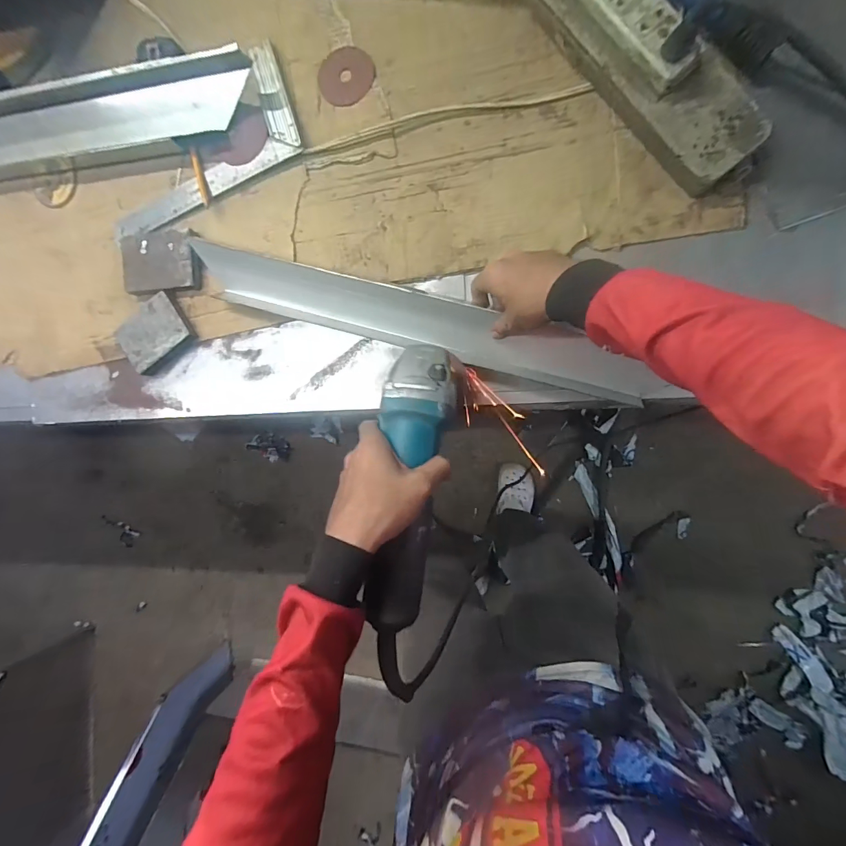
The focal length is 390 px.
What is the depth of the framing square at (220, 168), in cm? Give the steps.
Opposite edges: (268, 42), (118, 239)
Real size ≈ 32.7 cm
Apparent size = √((268 - 118)² + (239 - 42)²) = 248 px
Depth = focal length · real size / apparent size = 390 · 32.7 / 248 = 51.4 cm
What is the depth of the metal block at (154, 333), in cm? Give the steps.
Opposite edges: (124, 356), (180, 308)
Real size ≈ 9.9 cm
Apparent size = √((180 - 124)² + (356 - 308)²) = 74 px
Depth = focal length · real size / apparent size = 390 · 9.9 / 74 = 52.2 cm
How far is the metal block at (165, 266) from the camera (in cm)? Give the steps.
Opposite edges: (121, 261), (200, 262)
Real size ≈ 10.6 cm
Apparent size = √((200 - 121)² + (262 - 261)²) = 79 px
Depth = focal length · real size / apparent size = 390 · 10.6 / 79 = 52.3 cm
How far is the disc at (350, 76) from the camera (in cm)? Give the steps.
Opposite edges: (346, 46), (346, 107)
Real size ≈ 7.6 cm
Apparent size = 107 - 46 = 61 px
Depth = focal length · real size / apparent size = 390 · 7.6 / 61 = 48.6 cm
